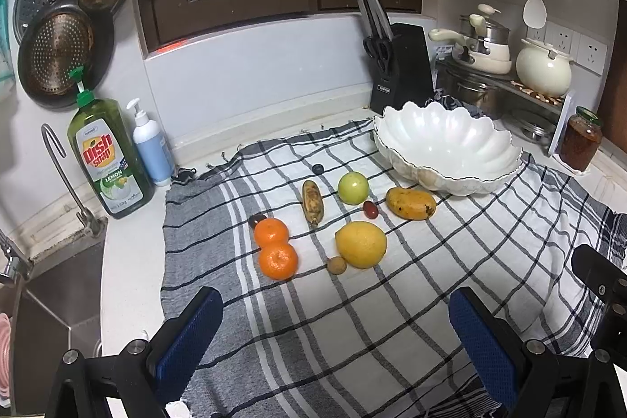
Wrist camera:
Suppose a depth sensor's output is colored so far things are bright and near things are dark. Which of the dark berry or the lemon shows up darker? -> The lemon.
Would pushing the dish soap bottle seen at <108, 161> away from the lemon send it rightward in this image? -> No.
Is the dish soap bottle seen at <108, 161> closest to the left or right edge of the photo? -> Left.
If the mango were slid sideways to the farther side edge of the photo, which edge would it reach, right or left? -> Left.
